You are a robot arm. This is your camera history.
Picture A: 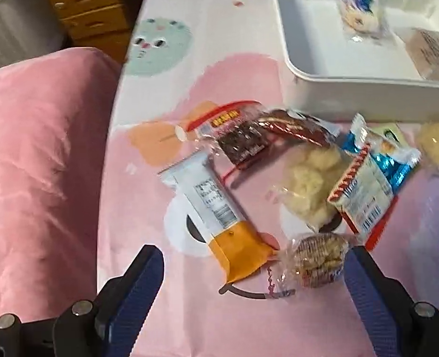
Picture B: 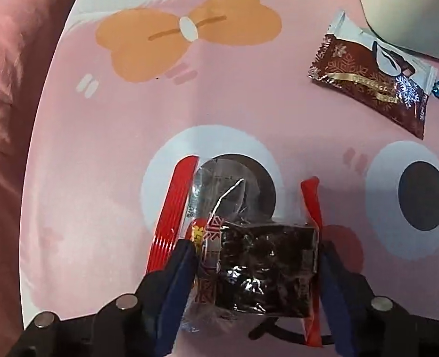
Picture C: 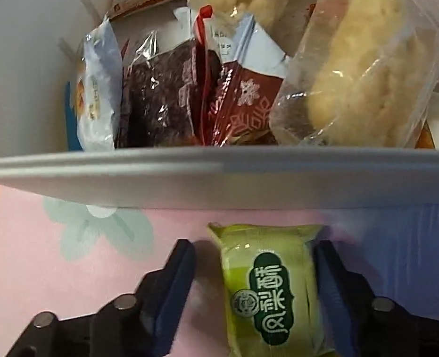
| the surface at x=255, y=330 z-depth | 9.9 centimetres |
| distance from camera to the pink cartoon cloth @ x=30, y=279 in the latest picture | 13.1 centimetres |
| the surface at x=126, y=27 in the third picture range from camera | 16.0 centimetres |
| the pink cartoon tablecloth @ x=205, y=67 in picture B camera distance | 15.0 centimetres |
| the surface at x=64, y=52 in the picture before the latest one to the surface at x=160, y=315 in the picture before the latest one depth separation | 7.6 centimetres |
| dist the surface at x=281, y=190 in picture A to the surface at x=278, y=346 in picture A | 14.6 centimetres |
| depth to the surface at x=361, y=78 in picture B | 13.6 centimetres |
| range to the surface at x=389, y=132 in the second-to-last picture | 14.5 centimetres |
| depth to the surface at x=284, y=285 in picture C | 10.3 centimetres |
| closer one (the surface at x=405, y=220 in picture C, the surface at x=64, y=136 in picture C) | the surface at x=405, y=220 in picture C |
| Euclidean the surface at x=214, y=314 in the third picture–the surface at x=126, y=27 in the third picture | 16.9 centimetres |
